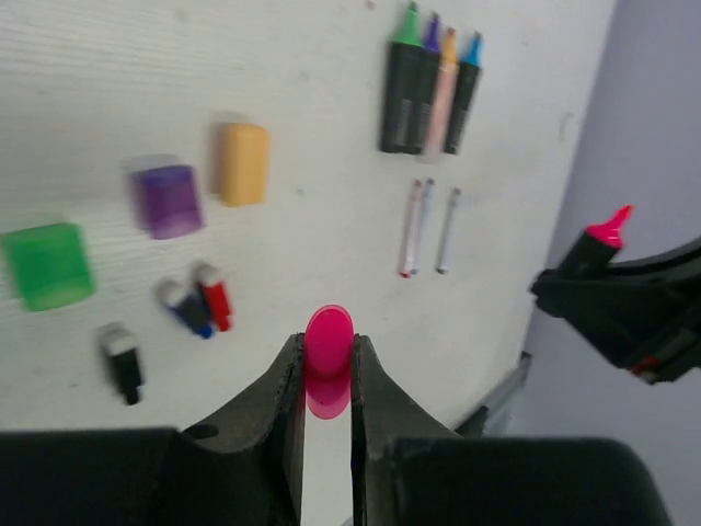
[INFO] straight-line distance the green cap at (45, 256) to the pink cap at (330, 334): 12 cm
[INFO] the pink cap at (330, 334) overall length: 2 cm
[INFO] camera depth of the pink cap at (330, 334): 13 cm
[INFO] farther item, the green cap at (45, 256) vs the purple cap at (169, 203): The purple cap
